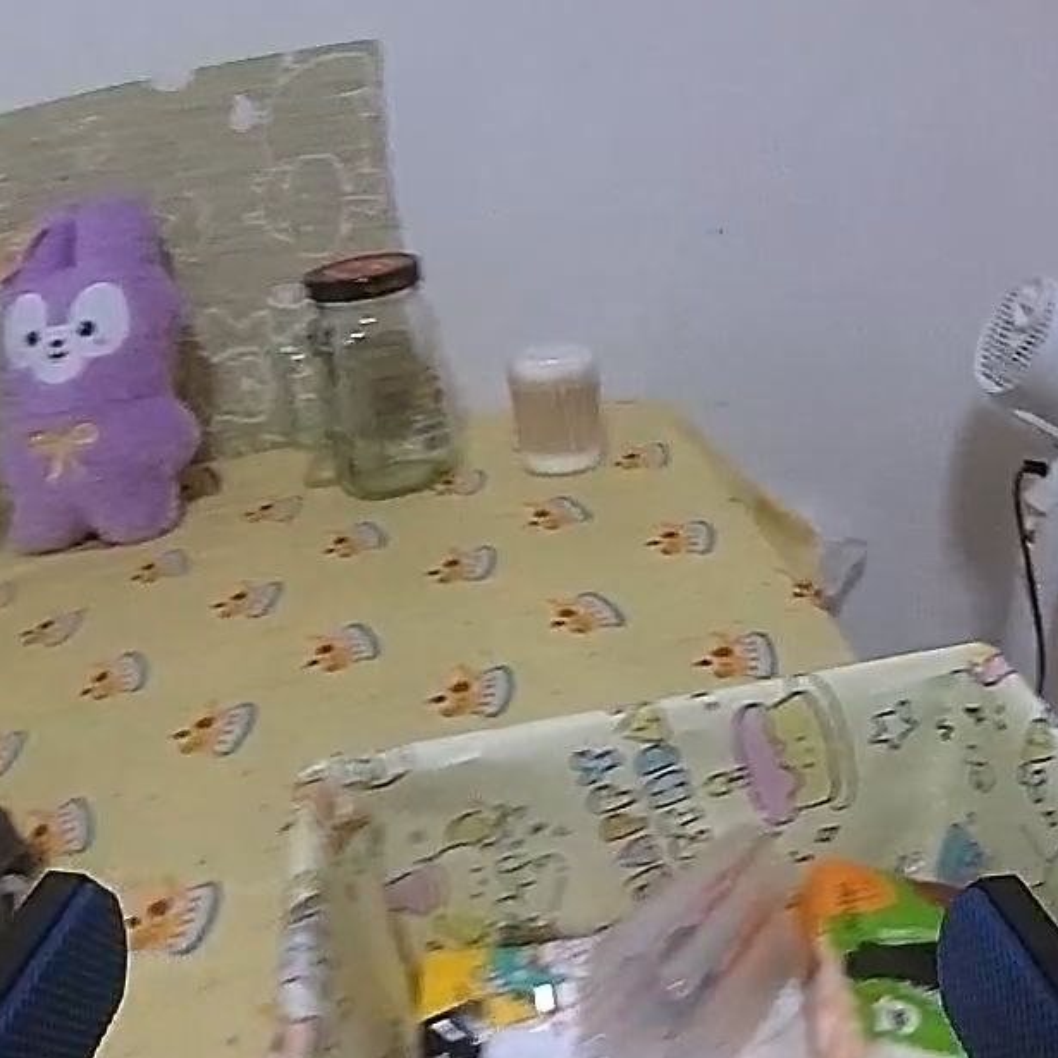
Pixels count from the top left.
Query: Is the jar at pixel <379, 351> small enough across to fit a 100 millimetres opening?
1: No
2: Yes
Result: 2
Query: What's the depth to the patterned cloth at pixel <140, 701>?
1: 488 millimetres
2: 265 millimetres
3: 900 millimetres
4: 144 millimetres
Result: 1
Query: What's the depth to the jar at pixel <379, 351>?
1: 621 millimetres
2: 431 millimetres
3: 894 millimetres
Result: 1
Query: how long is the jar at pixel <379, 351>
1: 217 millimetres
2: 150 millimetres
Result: 2
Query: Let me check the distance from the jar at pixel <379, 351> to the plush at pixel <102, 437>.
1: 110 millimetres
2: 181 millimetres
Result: 2
